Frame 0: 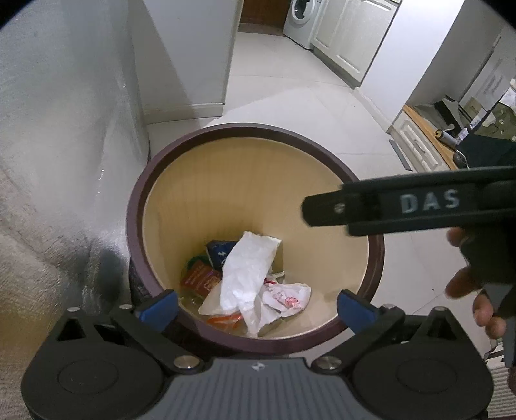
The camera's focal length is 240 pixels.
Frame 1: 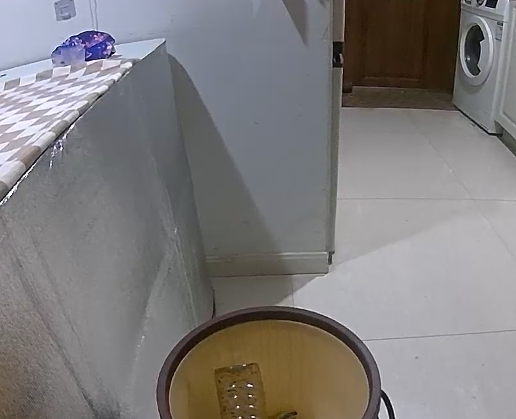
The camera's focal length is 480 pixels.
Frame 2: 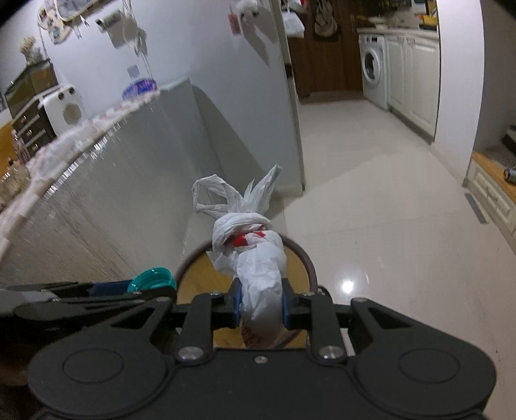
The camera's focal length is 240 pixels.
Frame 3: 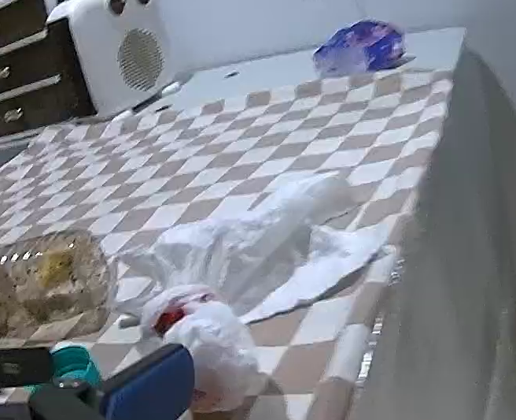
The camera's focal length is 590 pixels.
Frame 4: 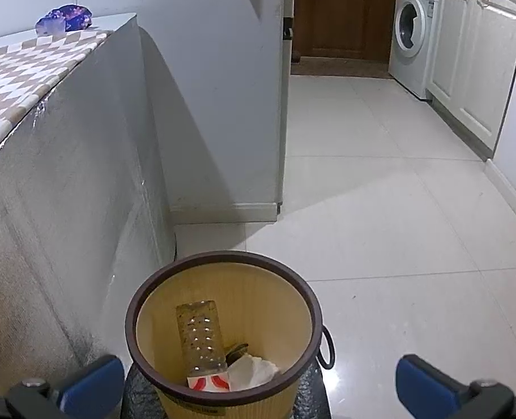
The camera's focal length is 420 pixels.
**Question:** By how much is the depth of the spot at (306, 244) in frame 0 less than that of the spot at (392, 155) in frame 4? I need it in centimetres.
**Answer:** 158.8 centimetres

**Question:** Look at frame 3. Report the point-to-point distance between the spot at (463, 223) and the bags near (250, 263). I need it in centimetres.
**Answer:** about 30.5 centimetres

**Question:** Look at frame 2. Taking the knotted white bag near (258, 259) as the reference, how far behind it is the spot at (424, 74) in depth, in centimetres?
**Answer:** about 105.3 centimetres

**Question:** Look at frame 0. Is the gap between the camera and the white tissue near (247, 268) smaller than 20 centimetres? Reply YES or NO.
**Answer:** NO

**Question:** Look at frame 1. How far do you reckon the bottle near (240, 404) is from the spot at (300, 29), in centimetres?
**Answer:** about 91.0 centimetres

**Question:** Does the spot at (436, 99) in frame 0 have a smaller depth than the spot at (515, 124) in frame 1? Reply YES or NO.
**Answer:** YES

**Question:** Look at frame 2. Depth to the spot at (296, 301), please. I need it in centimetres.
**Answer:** about 9.7 centimetres

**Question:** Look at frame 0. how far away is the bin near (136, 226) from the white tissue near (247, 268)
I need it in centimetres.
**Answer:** about 20.8 centimetres

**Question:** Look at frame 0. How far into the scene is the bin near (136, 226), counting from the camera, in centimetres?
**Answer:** about 17.5 centimetres

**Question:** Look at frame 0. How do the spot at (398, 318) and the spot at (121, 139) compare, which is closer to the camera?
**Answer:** the spot at (398, 318)

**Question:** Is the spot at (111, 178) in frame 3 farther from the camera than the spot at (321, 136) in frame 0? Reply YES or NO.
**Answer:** NO

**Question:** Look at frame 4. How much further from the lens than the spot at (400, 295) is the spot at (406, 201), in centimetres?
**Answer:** about 41.3 centimetres

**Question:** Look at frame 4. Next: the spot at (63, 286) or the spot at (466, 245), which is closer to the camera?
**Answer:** the spot at (63, 286)

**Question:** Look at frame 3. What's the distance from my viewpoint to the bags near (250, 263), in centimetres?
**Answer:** about 39.0 centimetres

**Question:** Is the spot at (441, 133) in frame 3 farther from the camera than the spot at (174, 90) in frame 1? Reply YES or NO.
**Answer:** NO

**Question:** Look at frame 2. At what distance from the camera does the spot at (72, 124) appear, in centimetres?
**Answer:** about 76.4 centimetres

